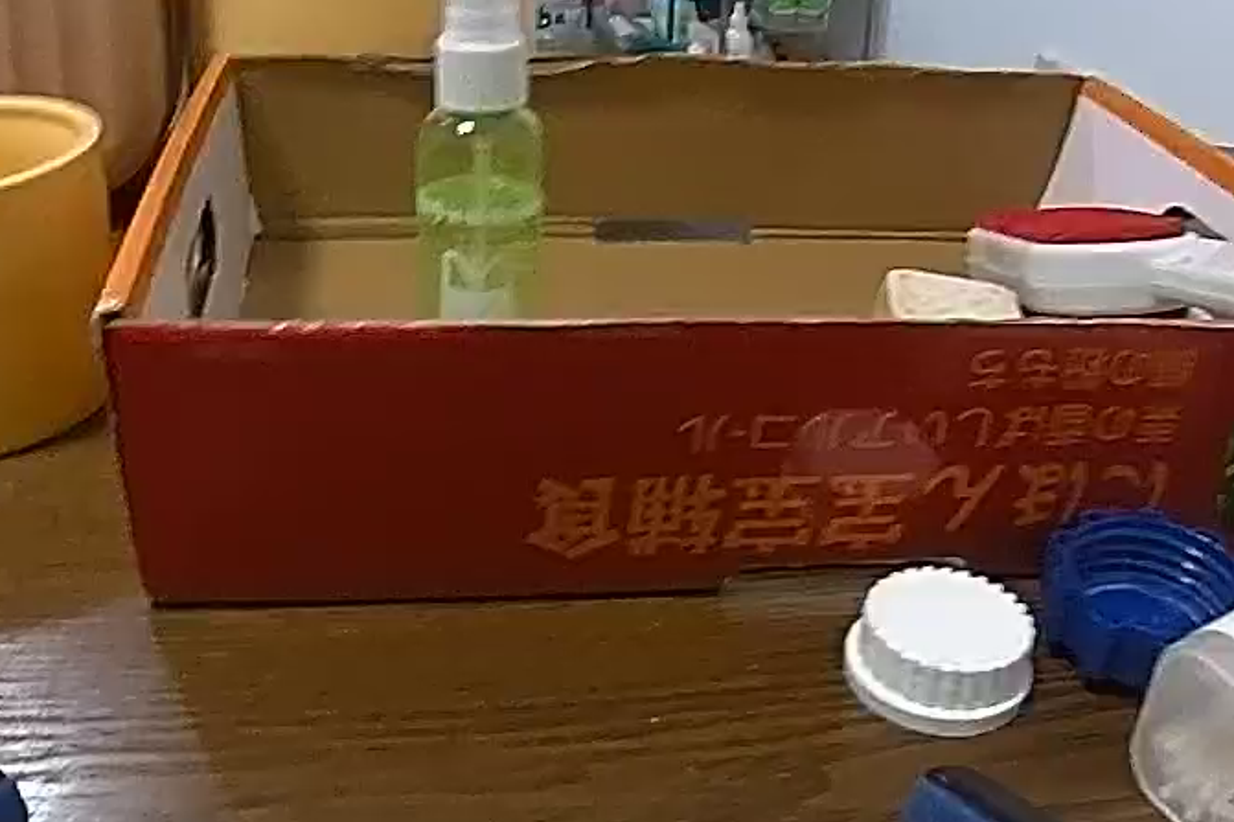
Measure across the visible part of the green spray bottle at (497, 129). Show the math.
Real size ≈ 3.0 cm
Endpoints: (420, 129), (541, 129)
Size in the image = 541 − 420 = 121 px
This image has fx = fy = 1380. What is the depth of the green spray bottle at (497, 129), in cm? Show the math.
Distance = focal length × real size ÷ size in the image = 1380 × 3.0 ÷ 121 = 34.2 cm
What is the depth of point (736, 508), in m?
0.294
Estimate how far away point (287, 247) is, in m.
0.482
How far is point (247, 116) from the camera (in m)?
0.467
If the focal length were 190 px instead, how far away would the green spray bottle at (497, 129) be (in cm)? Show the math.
Distance = focal length × real size ÷ size in the image = 190 × 3.0 ÷ 121 = 4.7 cm
